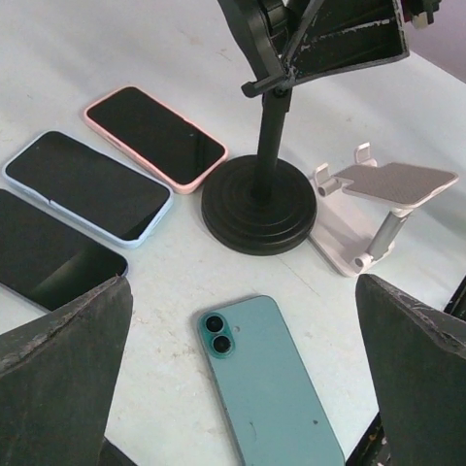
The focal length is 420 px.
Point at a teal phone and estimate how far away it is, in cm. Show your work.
Pixel: (276, 416)
Endpoints: (225, 406), (308, 377)
Span in pixels = sqrt((308 - 225)^2 + (406 - 377)^2) = 88 px
Real span: about 6.9 cm
Distance = focal length * real span / span in pixels = 420 * 6.9 / 88 = 32.9 cm
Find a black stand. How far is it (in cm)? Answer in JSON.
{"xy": [259, 194], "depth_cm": 39.0}
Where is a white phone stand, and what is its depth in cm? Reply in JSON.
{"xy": [399, 184], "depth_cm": 31.8}
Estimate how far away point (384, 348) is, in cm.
11.8
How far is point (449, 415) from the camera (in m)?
0.081
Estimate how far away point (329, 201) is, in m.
0.429
